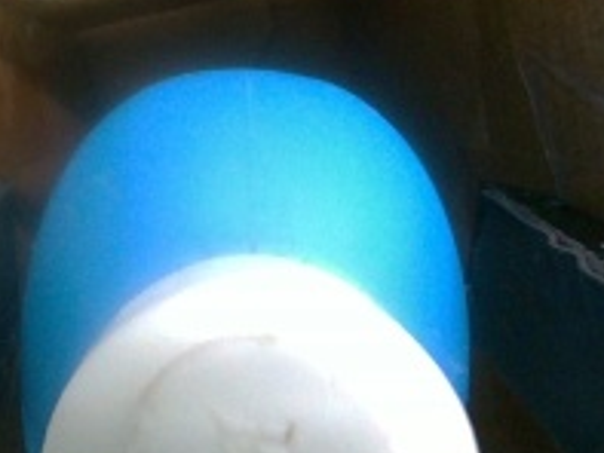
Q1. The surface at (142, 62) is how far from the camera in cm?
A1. 21.7

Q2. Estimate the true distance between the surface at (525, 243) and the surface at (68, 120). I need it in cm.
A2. 13.3

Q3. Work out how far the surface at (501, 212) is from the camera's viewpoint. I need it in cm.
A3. 9.0

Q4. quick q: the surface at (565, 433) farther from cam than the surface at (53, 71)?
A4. No.

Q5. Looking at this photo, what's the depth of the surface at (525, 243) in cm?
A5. 8.6

